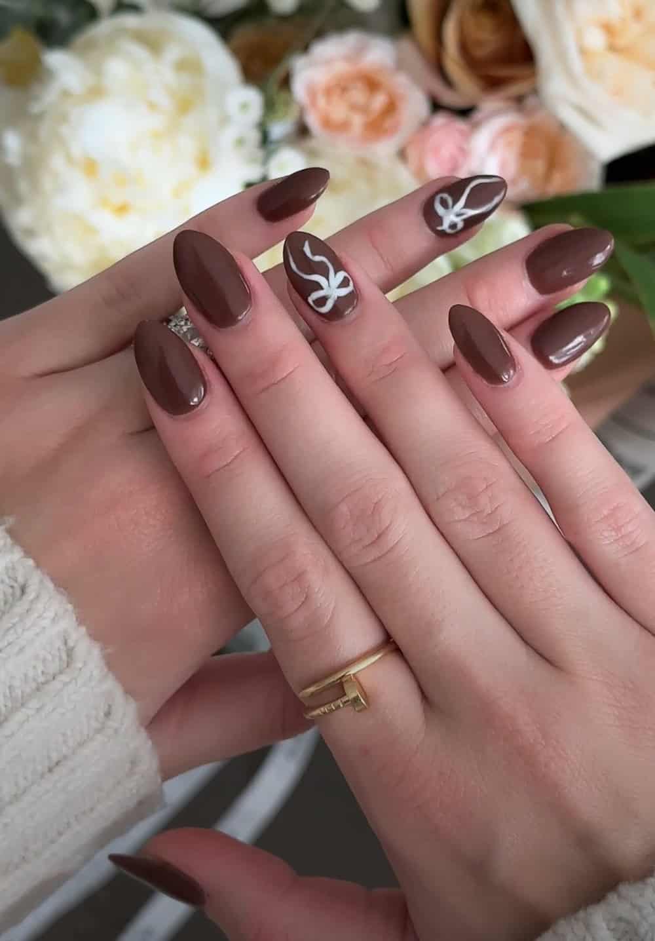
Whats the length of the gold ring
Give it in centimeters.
1.9
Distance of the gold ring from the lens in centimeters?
20.9
